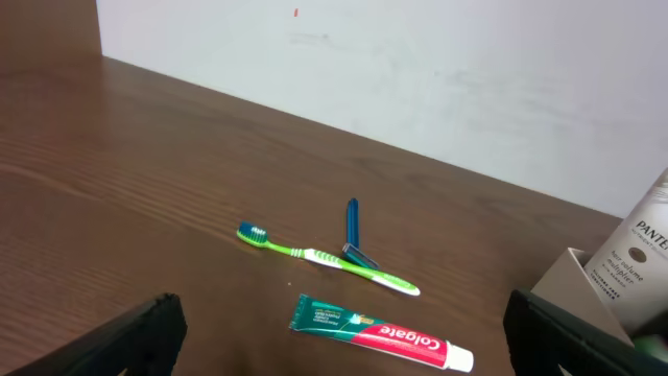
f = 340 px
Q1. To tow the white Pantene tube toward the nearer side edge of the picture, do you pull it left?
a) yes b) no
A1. b) no

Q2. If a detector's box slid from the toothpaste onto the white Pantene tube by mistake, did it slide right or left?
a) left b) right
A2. b) right

